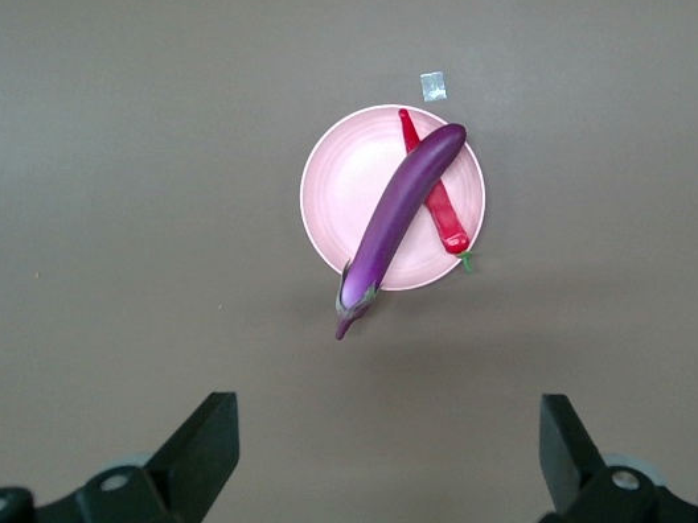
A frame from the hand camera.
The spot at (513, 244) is 0 millimetres above the table.
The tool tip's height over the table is 407 millimetres.
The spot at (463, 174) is 16 millimetres above the table.
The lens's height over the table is 566 millimetres.
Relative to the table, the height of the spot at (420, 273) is 20 millimetres.
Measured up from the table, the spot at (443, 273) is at 27 millimetres.
